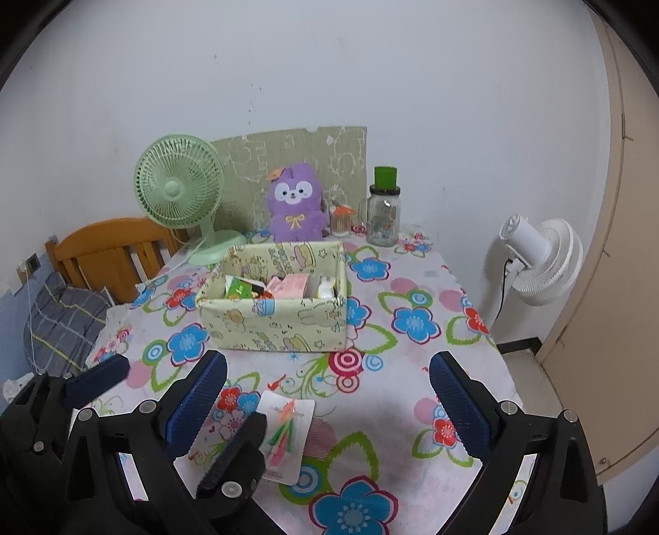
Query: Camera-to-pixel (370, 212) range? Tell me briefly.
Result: 57.6 cm from the camera.
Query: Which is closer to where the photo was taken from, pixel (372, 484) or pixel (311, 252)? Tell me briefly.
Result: That's pixel (372, 484).
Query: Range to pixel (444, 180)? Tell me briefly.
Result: Around 63.6 cm.
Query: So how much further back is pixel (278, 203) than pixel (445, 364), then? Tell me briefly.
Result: Around 48.8 cm, I think.
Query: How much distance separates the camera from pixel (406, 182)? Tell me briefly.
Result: 64.9 cm or so.
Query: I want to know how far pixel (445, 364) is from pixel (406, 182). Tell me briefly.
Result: I'd say 65.7 cm.
